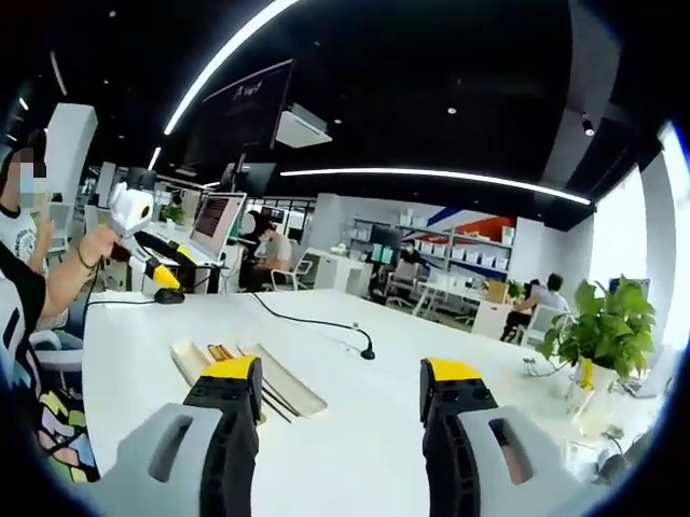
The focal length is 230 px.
[INFO] pixel x=312, y=112 vs pixel x=387, y=278 farther: pixel x=387, y=278
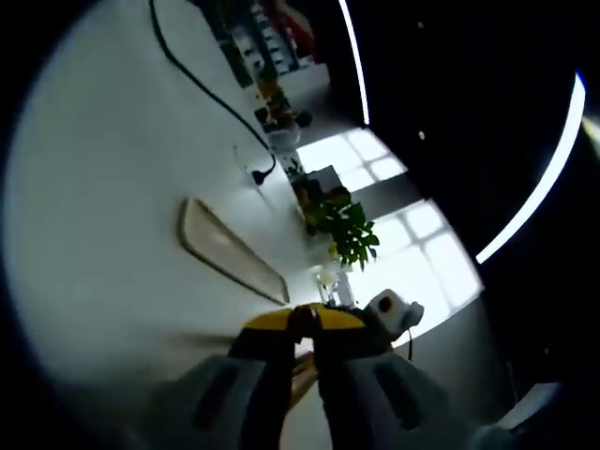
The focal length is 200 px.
[INFO] pixel x=237, y=226 vs pixel x=329, y=186 farther: pixel x=329, y=186
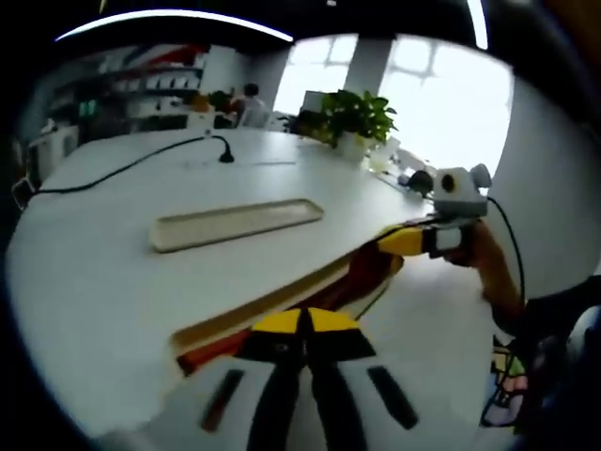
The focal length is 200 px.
[INFO] pixel x=415, y=326 vs pixel x=426, y=95 farther: pixel x=426, y=95
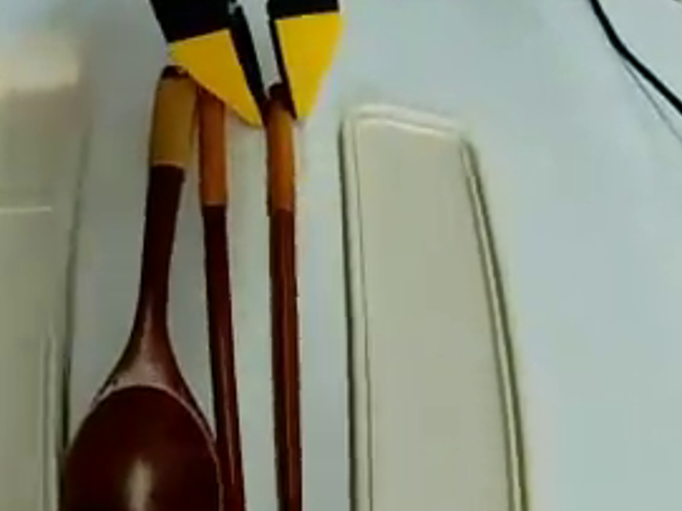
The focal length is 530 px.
[INFO] pixel x=71, y=363 vs pixel x=142, y=174 farther: pixel x=142, y=174
